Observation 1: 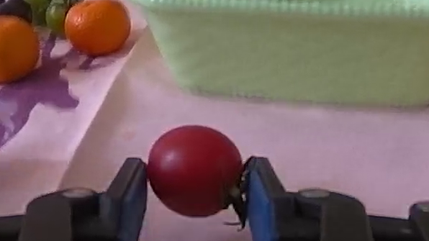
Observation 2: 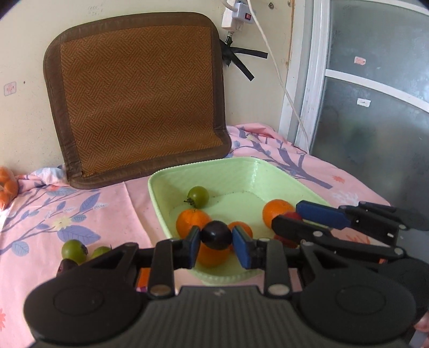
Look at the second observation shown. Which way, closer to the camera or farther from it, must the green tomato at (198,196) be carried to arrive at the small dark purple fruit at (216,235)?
closer
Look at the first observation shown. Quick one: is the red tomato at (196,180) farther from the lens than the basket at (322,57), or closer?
closer
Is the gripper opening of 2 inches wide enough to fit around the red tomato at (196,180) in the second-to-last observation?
yes
